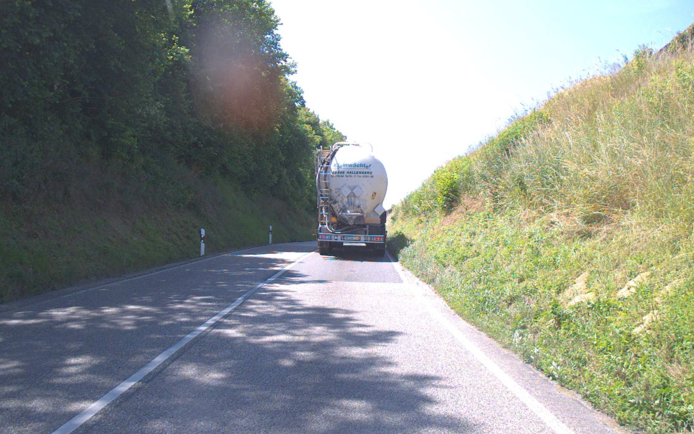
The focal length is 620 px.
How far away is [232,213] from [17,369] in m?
28.4

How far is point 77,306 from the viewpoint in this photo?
9.73 m

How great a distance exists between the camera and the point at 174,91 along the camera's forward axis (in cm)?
2590

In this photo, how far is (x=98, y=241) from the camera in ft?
53.5

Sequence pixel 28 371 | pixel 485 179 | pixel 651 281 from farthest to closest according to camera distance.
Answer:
pixel 485 179, pixel 651 281, pixel 28 371

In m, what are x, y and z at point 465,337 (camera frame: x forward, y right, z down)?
(7.62, 1.45, 1.41)

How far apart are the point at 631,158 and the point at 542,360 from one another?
4.40 meters

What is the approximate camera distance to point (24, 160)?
14687mm

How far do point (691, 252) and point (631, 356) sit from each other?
1.98 m

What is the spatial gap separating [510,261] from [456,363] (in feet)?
14.2

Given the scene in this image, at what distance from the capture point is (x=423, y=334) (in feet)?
25.4

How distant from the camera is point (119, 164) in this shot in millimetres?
21576

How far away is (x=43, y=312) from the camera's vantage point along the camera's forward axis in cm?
929

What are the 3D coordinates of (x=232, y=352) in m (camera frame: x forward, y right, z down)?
(6.68, -1.22, 1.38)

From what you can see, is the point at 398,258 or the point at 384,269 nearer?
the point at 384,269

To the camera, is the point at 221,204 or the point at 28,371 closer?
the point at 28,371

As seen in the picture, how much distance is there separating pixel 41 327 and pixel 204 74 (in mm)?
22328

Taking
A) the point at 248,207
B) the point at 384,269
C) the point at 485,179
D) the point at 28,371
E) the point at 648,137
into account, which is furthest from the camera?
the point at 248,207

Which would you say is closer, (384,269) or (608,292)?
(608,292)

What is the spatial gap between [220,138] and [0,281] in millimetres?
21250

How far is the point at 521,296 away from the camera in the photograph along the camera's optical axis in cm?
869

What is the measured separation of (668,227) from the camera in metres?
7.55

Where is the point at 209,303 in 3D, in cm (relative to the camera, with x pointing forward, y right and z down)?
(1022, -225, 136)
